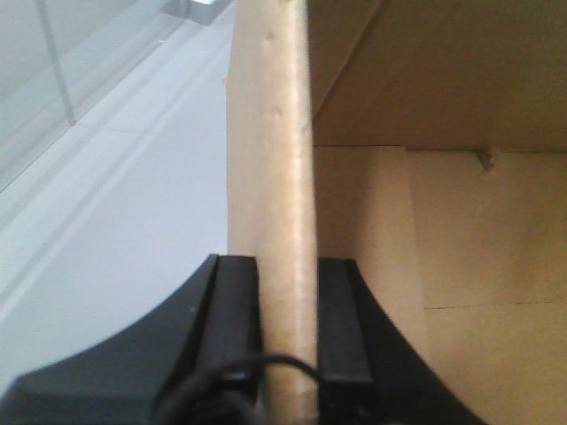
(1) From the camera's point of view, is the spot at (290, 369) or the spot at (531, 208) farther away?
Solution: spot at (531, 208)
(2) From the camera's point of view, is the spot at (229, 150) or the spot at (429, 316) farther away?
Solution: spot at (429, 316)
(3) From the camera's point of view, is the spot at (160, 366) or the spot at (511, 209) farther away?
Solution: spot at (511, 209)
(4) What's the distance to the spot at (322, 196) from the camera position (mm)? Just the number.
Solution: 329
(5) How much distance lies between the spot at (429, 316) and the spot at (531, 208), point to point (mm)? Just the number.
Solution: 133
